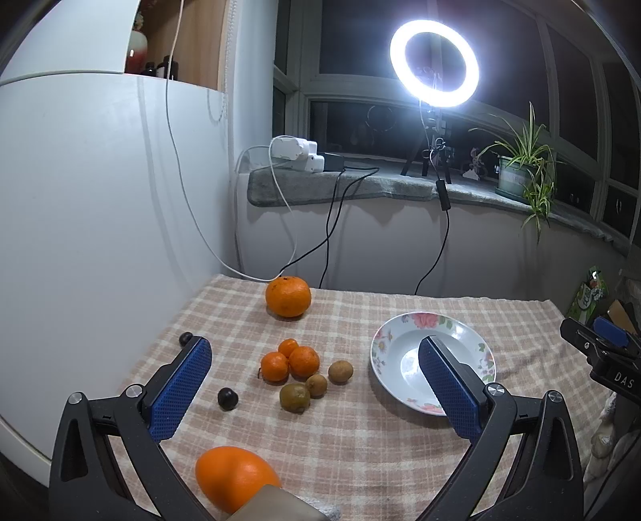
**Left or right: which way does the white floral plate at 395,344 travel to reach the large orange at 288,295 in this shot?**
left

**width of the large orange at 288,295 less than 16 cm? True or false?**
true

